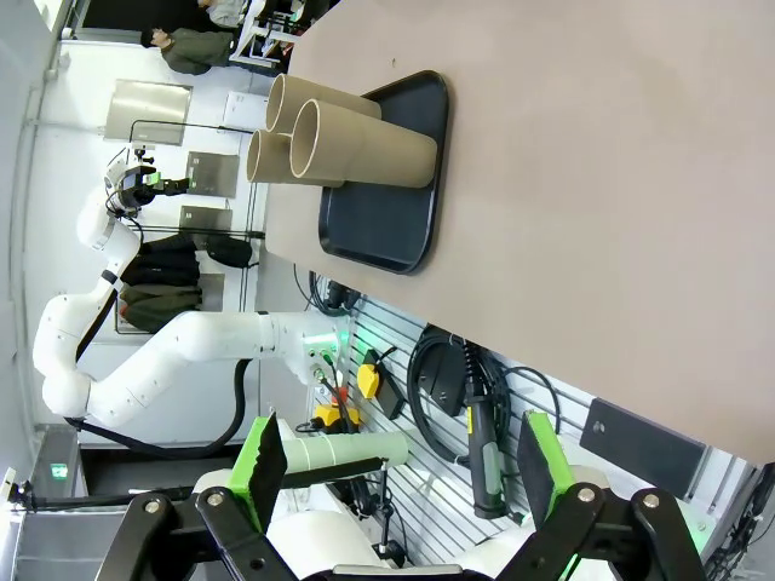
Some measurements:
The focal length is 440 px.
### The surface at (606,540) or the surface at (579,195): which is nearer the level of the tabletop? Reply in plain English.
The surface at (579,195) is lower.

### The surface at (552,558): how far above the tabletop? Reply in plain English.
Its height is 0.246 metres.

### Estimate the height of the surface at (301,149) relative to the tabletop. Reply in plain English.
Its height is 0.150 metres.

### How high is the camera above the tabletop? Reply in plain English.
It's 0.312 metres up.

